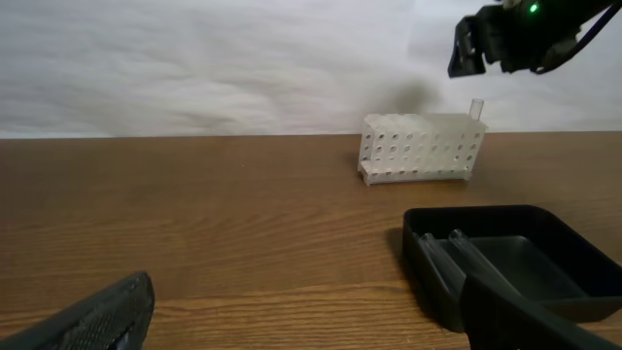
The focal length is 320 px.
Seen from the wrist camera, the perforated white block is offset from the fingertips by 6 inches to the right.
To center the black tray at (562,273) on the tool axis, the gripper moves 11 inches to the right and 7 inches down.
